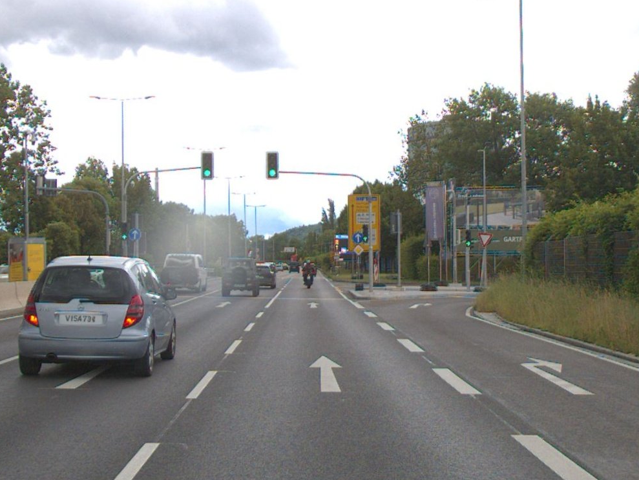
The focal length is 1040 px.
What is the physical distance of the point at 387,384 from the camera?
13.5 meters

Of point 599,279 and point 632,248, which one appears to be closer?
point 632,248

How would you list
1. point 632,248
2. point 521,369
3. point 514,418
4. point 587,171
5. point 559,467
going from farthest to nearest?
point 587,171 → point 632,248 → point 521,369 → point 514,418 → point 559,467

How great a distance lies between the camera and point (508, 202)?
3082 inches

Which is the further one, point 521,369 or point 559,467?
point 521,369

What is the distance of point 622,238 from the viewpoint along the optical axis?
27388 millimetres

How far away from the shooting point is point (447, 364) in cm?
1632

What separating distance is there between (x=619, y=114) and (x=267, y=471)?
72362 millimetres

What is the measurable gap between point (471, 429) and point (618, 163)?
6734cm

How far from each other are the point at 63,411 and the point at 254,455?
335 cm

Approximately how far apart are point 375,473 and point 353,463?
34cm

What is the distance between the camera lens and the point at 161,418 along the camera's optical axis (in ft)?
34.5

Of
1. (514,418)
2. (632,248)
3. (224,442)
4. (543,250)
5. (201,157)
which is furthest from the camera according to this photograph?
(201,157)

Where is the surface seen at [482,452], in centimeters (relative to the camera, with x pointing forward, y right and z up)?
(863, 136, -168)

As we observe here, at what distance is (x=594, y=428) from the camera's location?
32.6ft

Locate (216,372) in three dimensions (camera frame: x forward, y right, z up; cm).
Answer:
(1488, -147, -180)

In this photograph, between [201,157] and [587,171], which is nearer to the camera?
[201,157]

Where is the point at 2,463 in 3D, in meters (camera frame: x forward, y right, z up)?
(7.97, -2.41, -1.62)

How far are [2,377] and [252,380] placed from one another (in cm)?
336

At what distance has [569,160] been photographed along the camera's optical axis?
253 feet

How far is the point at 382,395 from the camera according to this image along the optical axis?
40.9 feet

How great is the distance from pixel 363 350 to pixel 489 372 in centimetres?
425

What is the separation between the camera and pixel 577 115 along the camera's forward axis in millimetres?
77270
